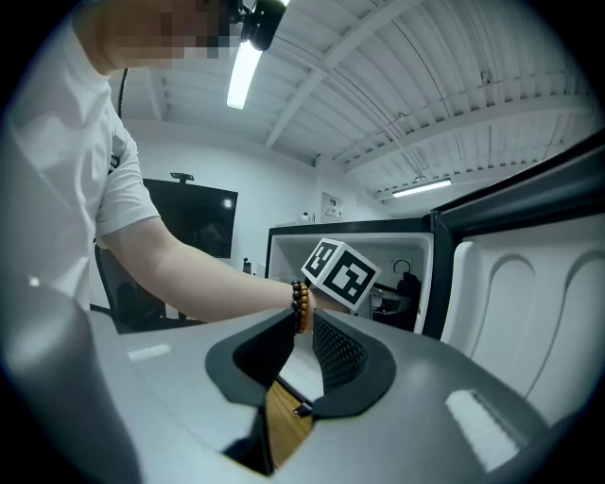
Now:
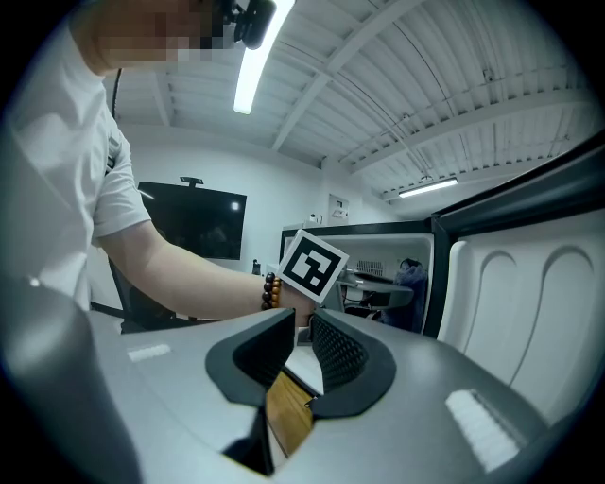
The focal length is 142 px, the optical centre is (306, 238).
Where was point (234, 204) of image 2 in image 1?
[227, 201]
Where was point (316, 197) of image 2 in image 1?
[309, 195]
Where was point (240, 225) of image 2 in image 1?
[231, 223]
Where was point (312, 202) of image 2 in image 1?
[305, 200]
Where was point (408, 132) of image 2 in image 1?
[404, 132]
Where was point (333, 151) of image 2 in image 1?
[327, 149]
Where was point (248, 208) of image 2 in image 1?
[239, 205]
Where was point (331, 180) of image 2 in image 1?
[325, 178]
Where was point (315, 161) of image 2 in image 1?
[309, 158]
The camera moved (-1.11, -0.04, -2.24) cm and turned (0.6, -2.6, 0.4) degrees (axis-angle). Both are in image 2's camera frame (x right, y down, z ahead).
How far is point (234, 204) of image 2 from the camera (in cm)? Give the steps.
Same point in image 1: (227, 201)
Lens distortion: too large to triangulate
Depth ≈ 143.9 cm
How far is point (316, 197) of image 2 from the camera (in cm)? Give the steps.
Same point in image 1: (309, 195)
Lens distortion: small
Corrected for the turn = (309, 195) rotated by (-0.6, 2.6, -0.4) degrees = (315, 196)
Shift in x = 315 - 316 = -1 px, too small to triangulate
Depth ≈ 241.4 cm
